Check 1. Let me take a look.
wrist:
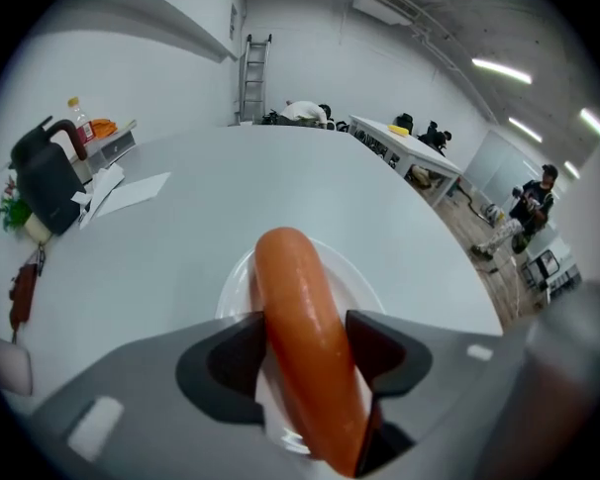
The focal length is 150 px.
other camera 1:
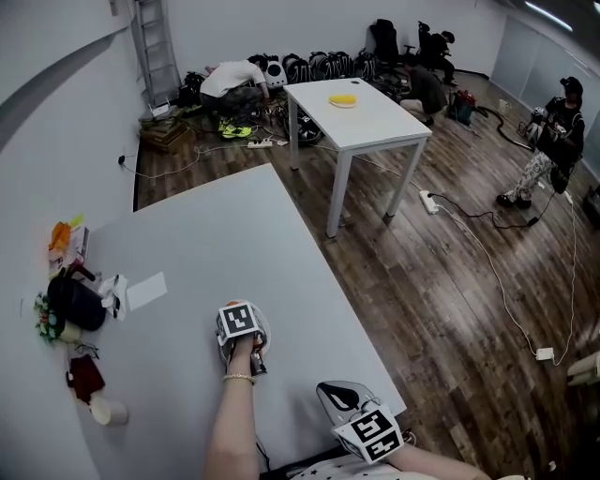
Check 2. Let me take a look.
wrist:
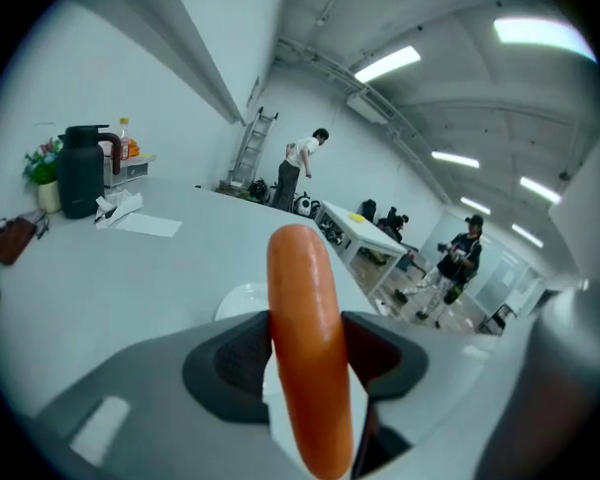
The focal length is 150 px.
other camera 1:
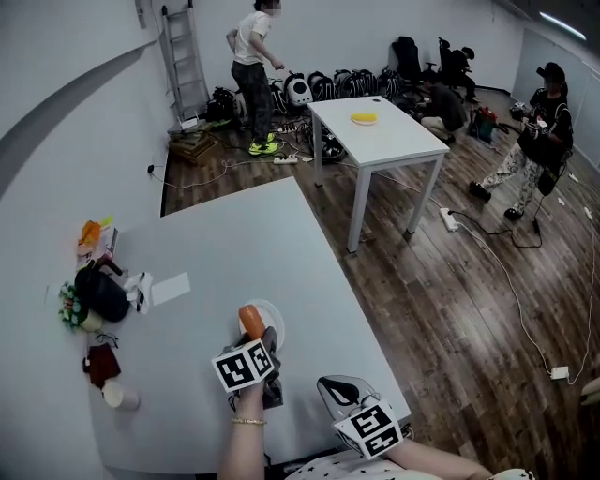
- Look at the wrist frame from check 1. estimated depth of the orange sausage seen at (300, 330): 8.6 cm
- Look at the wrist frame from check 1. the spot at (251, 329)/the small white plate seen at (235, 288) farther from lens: the small white plate seen at (235, 288)
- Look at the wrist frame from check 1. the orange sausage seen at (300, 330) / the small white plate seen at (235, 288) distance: 5.6 cm
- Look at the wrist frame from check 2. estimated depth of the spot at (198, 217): 39.2 cm
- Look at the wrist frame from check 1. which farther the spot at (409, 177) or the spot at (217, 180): the spot at (409, 177)
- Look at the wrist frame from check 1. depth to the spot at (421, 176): 198.8 cm
